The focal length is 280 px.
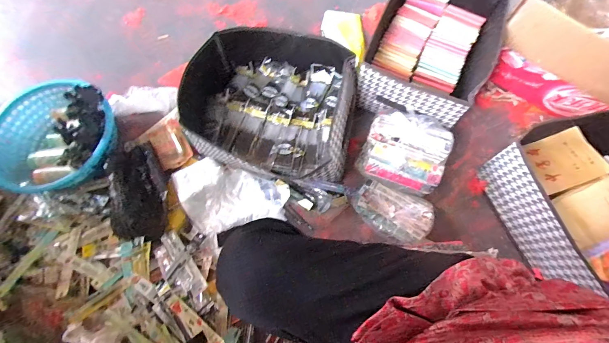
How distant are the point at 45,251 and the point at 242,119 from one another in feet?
2.146

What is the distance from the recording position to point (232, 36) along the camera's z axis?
79.1 centimetres

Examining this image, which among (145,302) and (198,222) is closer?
(145,302)

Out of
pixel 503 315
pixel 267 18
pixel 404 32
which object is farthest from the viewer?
pixel 267 18

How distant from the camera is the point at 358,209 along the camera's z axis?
0.722 metres

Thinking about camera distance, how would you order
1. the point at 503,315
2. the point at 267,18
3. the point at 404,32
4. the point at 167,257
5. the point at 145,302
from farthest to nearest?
the point at 267,18 → the point at 404,32 → the point at 167,257 → the point at 145,302 → the point at 503,315

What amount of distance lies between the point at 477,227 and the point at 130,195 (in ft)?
2.996

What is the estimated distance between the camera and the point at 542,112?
82.4cm

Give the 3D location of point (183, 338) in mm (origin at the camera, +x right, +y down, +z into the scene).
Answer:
(-247, 343, 584)

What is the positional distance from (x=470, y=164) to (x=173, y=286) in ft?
2.682

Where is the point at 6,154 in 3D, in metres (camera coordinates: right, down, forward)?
(-0.900, -0.052, 0.862)

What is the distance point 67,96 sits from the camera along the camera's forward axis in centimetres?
81.5

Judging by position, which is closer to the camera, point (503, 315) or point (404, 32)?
point (503, 315)

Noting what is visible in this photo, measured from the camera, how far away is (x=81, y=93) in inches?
33.31

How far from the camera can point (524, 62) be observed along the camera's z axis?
767 millimetres

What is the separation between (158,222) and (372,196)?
56.0cm

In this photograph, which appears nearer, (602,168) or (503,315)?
(503,315)

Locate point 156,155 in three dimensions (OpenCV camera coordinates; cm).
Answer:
(-41.9, -4.4, 80.7)

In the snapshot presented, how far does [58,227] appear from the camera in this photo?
33.33 inches

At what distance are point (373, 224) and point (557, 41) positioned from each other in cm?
60.8

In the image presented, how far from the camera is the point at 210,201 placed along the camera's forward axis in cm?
78.3

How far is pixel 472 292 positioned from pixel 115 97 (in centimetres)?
105.9

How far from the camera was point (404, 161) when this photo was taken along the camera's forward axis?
686mm
